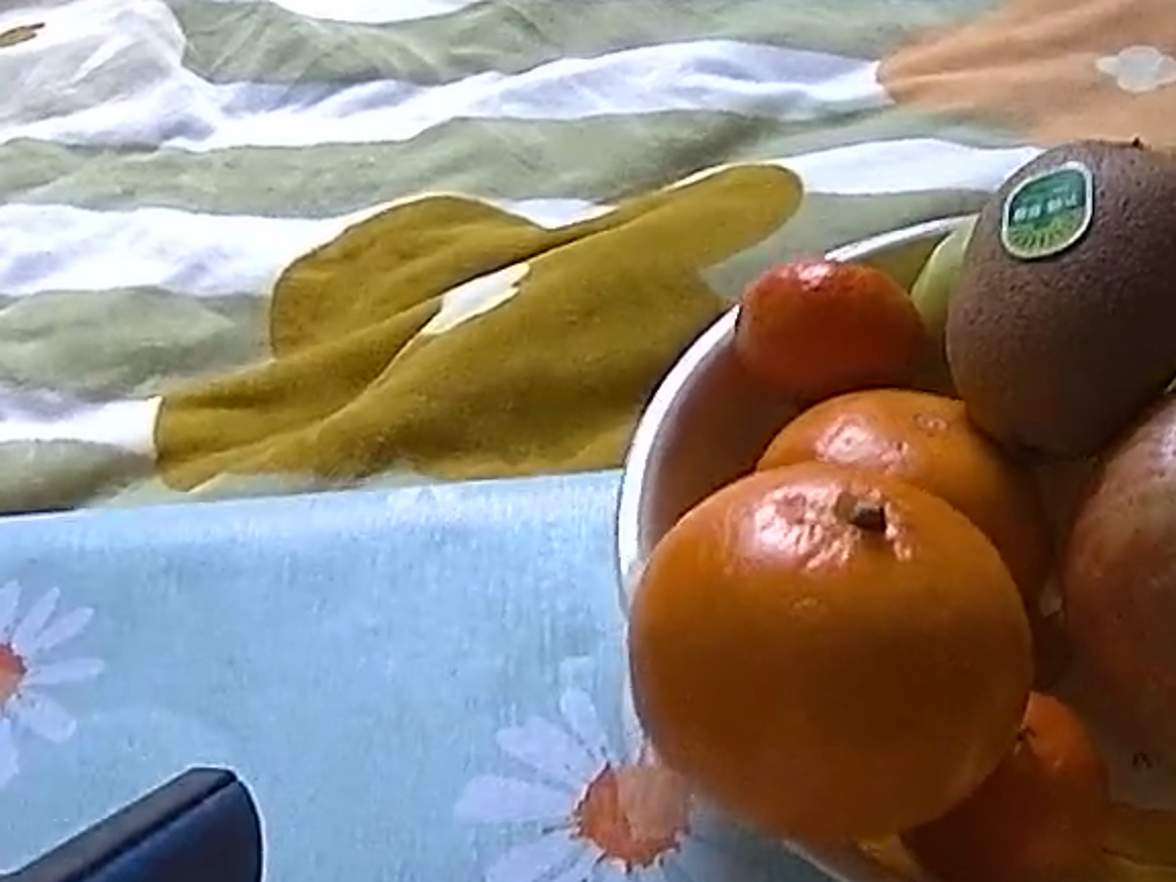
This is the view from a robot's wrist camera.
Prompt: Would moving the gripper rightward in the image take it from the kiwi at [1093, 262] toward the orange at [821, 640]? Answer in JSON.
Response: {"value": "no"}

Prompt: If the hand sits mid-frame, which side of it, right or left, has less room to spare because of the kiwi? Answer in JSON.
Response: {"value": "right"}

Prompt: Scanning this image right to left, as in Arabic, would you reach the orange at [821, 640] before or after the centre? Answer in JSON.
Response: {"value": "before"}

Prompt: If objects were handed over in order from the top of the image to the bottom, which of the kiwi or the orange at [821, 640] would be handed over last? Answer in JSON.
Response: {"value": "the orange"}

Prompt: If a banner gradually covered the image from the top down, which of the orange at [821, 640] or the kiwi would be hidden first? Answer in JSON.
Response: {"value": "the kiwi"}

